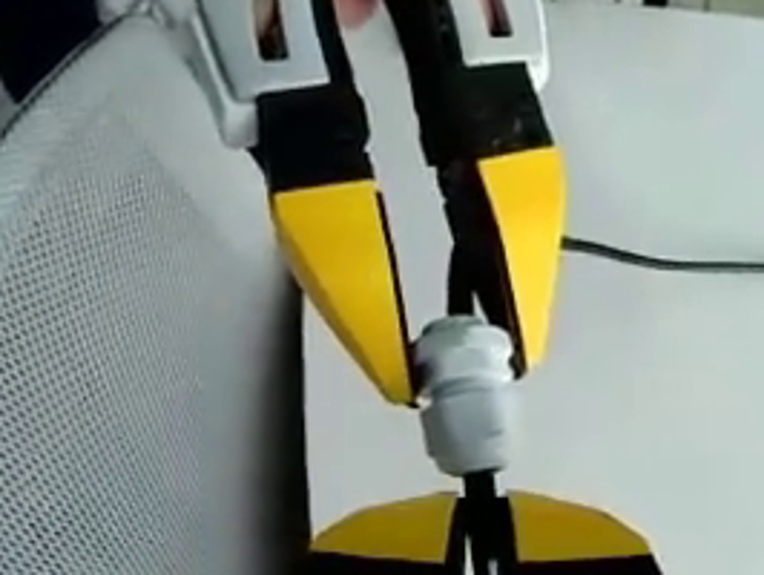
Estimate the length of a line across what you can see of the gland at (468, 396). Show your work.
True size: about 1.9 cm
Endpoints: (417, 400), (514, 394)
Apparent size = sqrt((514 - 417)^2 + (400 - 394)^2) = 97 px
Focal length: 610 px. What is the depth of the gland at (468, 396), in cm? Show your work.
Depth = focal length * true size / apparent size = 610 * 1.9 / 97 = 11.9 cm
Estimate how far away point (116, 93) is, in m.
0.245
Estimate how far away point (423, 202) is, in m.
0.391
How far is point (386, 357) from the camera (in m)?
0.118
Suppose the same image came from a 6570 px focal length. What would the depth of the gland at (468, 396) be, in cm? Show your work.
Depth = focal length * true size / apparent size = 6570 * 1.9 / 97 = 128.7 cm
